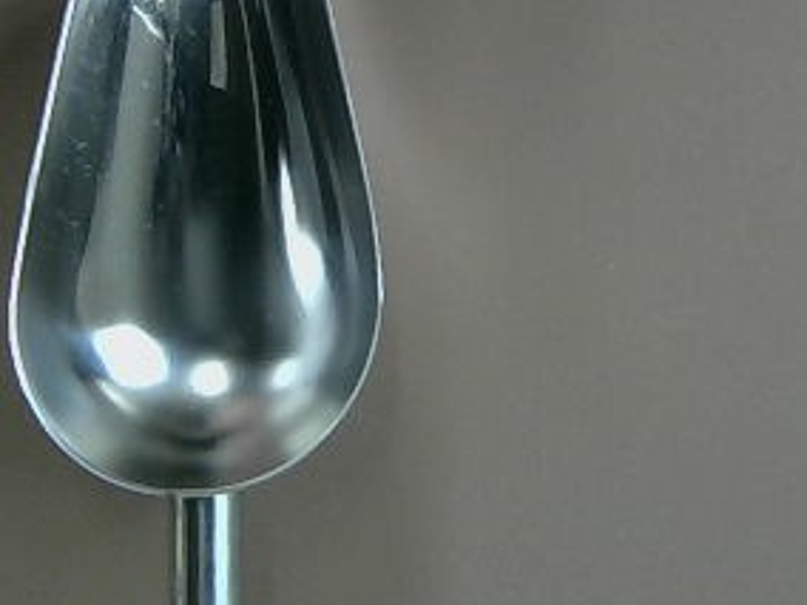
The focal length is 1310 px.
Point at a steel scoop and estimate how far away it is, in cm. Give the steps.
Pixel: (194, 305)
Opposite edges: (18, 367), (367, 367)
Size in the image = 367 − 18 = 349 px
Real size ≈ 9.2 cm
Distance = focal length × real size / size in the image = 1310 × 9.2 / 349 = 34.5 cm
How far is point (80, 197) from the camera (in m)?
0.355
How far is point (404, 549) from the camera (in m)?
0.385
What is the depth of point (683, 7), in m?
0.373
